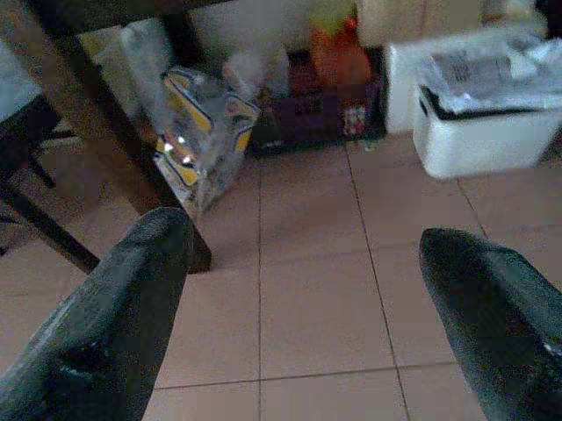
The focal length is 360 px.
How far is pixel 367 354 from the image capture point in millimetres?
744

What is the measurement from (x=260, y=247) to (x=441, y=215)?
47.4 centimetres

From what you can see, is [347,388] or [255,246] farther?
[255,246]

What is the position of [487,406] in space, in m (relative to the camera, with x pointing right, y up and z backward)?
(0.041, -0.040, -0.071)

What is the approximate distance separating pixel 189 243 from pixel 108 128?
1.788 feet

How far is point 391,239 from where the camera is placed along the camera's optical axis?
2.931ft

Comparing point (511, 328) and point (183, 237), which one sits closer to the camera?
point (511, 328)

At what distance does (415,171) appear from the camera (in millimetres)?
1009

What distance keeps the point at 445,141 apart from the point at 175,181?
2.402 ft

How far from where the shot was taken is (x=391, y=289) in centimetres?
81.8

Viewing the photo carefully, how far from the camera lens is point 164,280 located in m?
0.077

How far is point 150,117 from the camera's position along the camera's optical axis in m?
1.087

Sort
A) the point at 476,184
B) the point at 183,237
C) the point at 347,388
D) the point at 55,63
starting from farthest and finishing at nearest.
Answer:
the point at 476,184
the point at 347,388
the point at 55,63
the point at 183,237

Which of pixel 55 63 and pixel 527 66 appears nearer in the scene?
pixel 55 63

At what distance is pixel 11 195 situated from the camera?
28.89 inches

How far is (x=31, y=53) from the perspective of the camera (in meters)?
0.466

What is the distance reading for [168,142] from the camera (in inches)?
40.45

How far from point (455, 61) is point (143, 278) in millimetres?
988

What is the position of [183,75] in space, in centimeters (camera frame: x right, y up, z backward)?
(-25.2, 33.8, -89.4)

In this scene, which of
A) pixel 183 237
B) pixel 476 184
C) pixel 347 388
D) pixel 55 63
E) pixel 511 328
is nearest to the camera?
pixel 511 328

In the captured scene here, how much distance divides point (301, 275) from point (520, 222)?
0.548 meters

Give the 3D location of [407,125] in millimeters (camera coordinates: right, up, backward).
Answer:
(381, 259, -1090)

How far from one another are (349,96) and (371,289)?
1.815 ft
